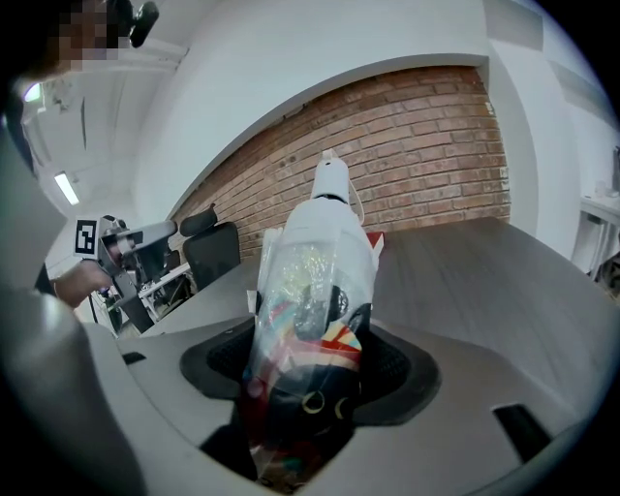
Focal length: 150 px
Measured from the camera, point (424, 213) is 22.5 in away.
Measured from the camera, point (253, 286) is 18.9 in away.
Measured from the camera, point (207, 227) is 34.7 in away.
